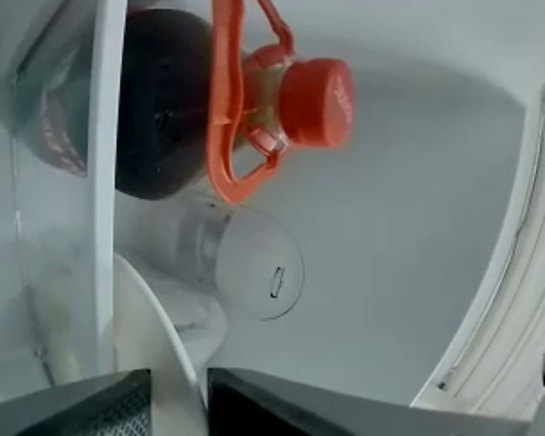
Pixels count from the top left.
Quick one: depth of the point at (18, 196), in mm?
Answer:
Roughly 228 mm from the viewpoint.
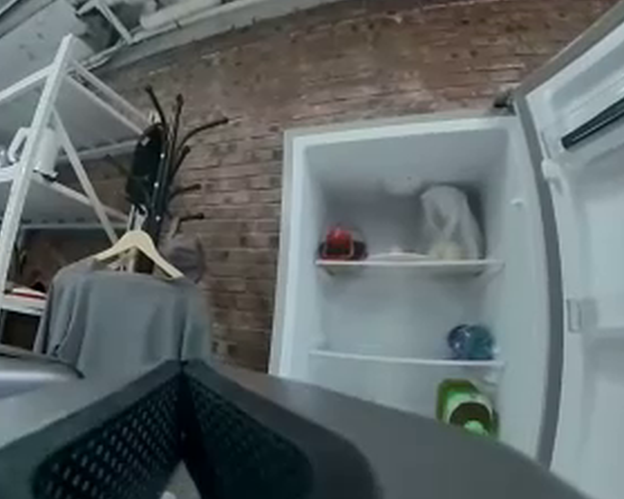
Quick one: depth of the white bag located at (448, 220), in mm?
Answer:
Roughly 849 mm from the viewpoint.
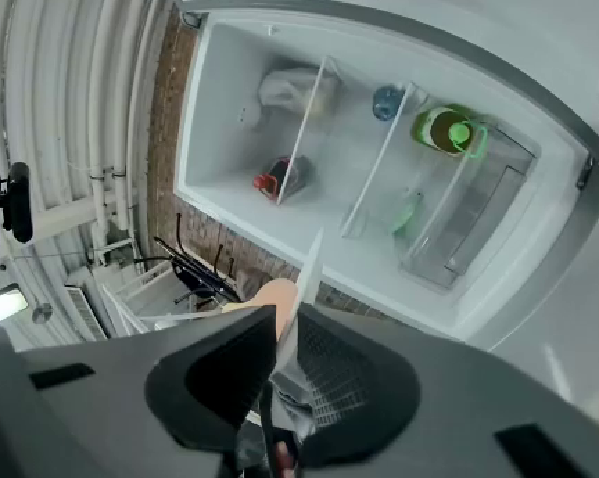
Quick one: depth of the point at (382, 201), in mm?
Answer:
Roughly 724 mm from the viewpoint.
